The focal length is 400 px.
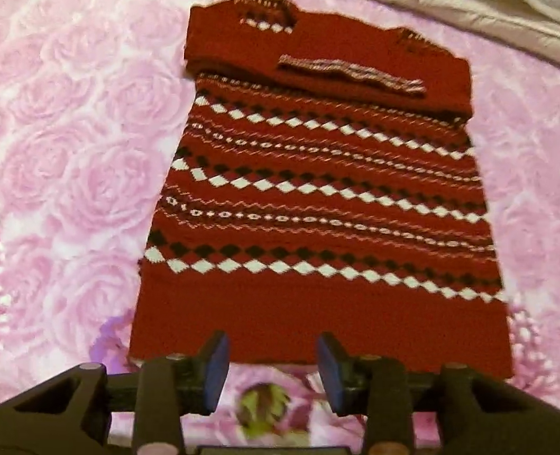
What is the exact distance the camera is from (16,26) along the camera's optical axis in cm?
51.1

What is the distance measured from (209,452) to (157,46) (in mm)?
572

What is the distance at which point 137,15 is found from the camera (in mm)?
547

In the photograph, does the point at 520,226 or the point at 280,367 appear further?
the point at 520,226

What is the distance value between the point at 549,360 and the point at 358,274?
0.28m

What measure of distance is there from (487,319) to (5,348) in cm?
50.7

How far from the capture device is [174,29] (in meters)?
0.54

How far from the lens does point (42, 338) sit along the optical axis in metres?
0.32

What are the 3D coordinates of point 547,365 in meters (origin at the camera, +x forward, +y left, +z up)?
(0.390, -0.331, -0.167)

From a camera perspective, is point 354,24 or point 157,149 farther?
point 354,24

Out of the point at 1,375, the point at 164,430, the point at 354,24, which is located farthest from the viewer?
the point at 354,24

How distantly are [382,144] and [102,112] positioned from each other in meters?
0.35

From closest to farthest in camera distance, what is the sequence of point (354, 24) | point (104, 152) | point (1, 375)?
1. point (1, 375)
2. point (104, 152)
3. point (354, 24)

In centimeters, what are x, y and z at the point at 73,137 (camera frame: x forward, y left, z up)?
(42.5, 24.6, 11.0)

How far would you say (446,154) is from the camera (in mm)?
497

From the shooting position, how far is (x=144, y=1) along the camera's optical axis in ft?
1.86

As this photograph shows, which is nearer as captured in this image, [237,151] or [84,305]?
[84,305]

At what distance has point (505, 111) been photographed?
0.59 metres

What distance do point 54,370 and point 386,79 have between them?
0.53 metres

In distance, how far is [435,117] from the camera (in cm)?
52.2

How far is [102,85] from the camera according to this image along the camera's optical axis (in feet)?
1.54

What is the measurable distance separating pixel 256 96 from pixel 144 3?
29.7 cm

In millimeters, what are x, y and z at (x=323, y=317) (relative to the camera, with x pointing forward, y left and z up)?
(371, -42, -85)
